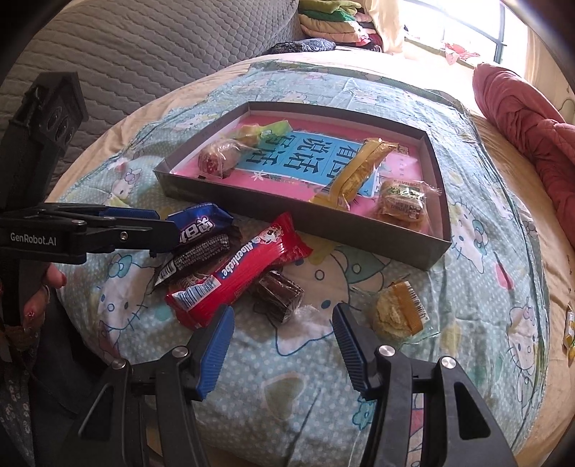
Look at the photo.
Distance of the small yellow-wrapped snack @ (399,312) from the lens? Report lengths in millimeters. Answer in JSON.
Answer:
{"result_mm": 122}
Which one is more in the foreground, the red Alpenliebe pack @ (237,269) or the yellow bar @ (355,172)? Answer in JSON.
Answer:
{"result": "red Alpenliebe pack"}
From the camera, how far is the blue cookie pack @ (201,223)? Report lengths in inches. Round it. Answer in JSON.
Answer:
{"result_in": 6}
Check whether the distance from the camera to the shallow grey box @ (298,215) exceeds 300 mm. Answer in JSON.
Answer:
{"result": false}
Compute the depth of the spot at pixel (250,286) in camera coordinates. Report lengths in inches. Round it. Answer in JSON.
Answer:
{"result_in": 6}
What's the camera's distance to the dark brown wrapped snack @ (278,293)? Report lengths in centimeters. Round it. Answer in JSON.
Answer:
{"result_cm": 14}
